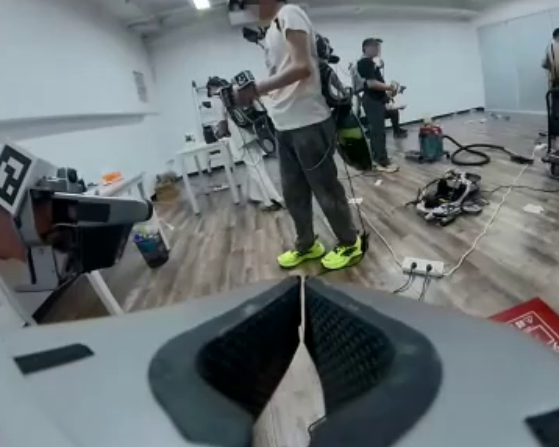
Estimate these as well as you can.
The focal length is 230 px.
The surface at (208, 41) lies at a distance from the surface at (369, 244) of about four hundred seventy-nine centimetres.
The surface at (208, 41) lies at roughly three hundred seventy-six centimetres from the camera.
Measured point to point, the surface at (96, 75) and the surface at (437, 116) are seven hundred centimetres apart.
